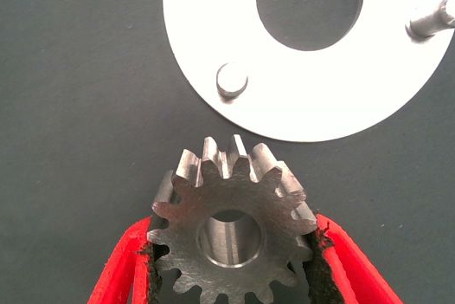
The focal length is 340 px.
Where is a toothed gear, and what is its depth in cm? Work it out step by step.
Pixel: (233, 252)
Opposite edges: (171, 269), (293, 177)
Apparent size = √((293 − 171)² + (269 − 177)²) = 153 px
True size ≈ 3.8 cm
Depth = focal length × true size / apparent size = 340 × 3.8 / 153 = 8.4 cm
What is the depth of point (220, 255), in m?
0.086
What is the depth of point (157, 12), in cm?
16.6
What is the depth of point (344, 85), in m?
0.161
